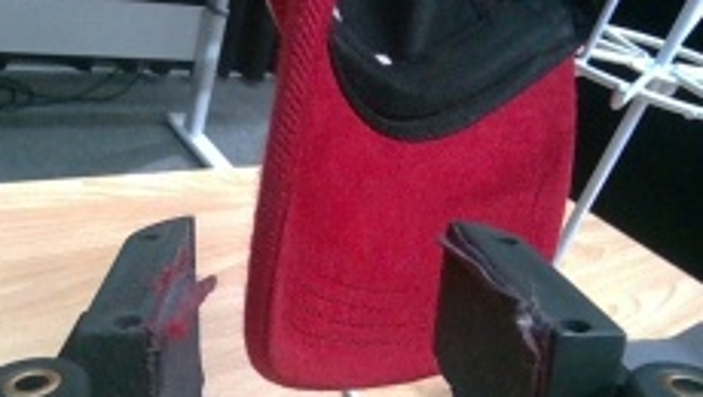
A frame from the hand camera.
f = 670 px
Q: Give the depth of the spot at (x=310, y=340) relative to the camera.
a. 16.6 centimeters
b. 25.7 centimeters
A: a
Q: Tell me the distance from the viewpoint to the spot at (x=646, y=303).
a. 56.9 centimeters
b. 247.5 centimeters
c. 118.7 centimeters
A: a
Q: Estimate the real-world distance between the spot at (x=536, y=83) and the spot at (x=606, y=294).
a. 36.6 centimeters
b. 25.7 centimeters
A: a
Q: Let me know the depth of the spot at (x=701, y=328).
a. 229.1 centimeters
b. 78.3 centimeters
c. 45.7 centimeters
d. 133.9 centimeters
A: c
Q: What's the depth to the spot at (x=463, y=53)?
a. 7.3 centimeters
b. 23.5 centimeters
c. 4.1 centimeters
d. 13.1 centimeters
A: b
Q: is the spot at (x=536, y=83) more distant from the lens than the spot at (x=628, y=300)
a. No
b. Yes
A: a
